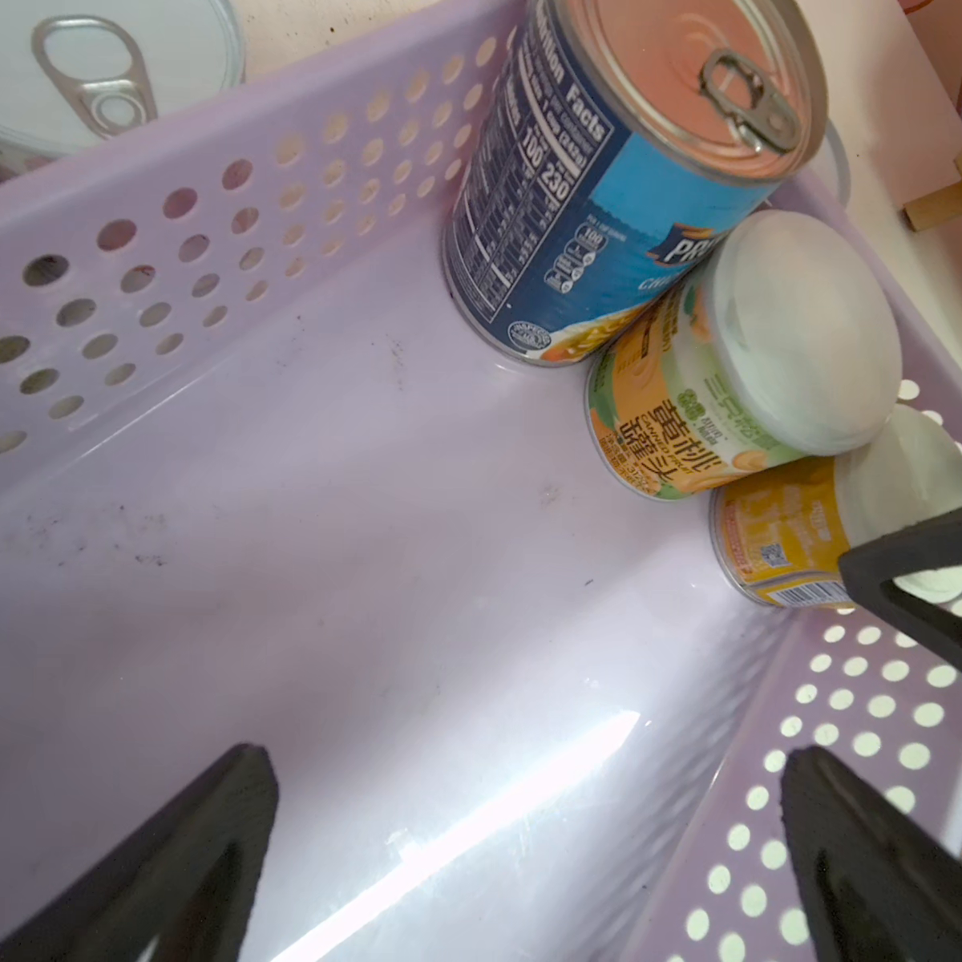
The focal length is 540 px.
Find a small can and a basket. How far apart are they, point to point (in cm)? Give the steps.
Small can: pixel (660, 111), depth: about 12.6 cm
Basket: pixel (131, 535), depth: about 15.8 cm
Offset in the image plane: about 17.7 cm
Depth offset = 15.8 - 12.6 = 3.2 cm
Straight-line distance = sqrt(offset in the image plane^2 + depth offset^2) = sqrt(17.7^2 + 3.2^2) = 18.0 cm
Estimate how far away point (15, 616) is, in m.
0.144
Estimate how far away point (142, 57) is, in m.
0.134
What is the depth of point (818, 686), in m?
0.210
